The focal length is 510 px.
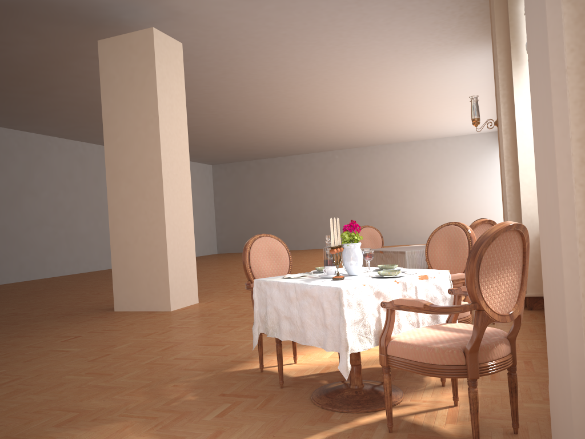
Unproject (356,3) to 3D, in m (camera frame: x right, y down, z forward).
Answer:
(0.88, -3.08, 7.02)

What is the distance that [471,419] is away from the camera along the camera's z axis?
2.05m

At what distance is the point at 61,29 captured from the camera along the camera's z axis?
7.25 metres

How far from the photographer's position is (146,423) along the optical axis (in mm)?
2619

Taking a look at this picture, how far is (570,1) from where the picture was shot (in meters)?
1.14

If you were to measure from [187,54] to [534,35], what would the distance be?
792cm

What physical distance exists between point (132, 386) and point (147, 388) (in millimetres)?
123

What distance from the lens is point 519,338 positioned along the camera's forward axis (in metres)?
3.90

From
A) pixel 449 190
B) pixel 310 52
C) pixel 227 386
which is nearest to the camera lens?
pixel 227 386

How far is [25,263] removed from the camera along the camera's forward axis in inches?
528

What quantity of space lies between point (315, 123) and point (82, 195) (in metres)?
7.41

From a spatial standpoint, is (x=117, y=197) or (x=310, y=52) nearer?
(x=117, y=197)

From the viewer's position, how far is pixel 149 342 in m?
4.61

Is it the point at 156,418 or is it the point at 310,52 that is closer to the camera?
the point at 156,418

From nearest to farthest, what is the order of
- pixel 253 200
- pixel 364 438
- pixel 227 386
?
pixel 364 438 < pixel 227 386 < pixel 253 200

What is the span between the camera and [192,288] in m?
6.91

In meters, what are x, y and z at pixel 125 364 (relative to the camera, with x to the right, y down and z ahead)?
(-1.27, 1.06, 3.85)

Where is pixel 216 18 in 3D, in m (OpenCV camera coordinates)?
(-1.08, -2.95, 7.20)

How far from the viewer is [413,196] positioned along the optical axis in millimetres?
19663

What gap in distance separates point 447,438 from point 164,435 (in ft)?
4.32

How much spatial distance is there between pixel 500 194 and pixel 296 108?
9523 mm

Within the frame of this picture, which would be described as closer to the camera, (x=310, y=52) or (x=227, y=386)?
(x=227, y=386)

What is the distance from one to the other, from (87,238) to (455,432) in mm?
15024
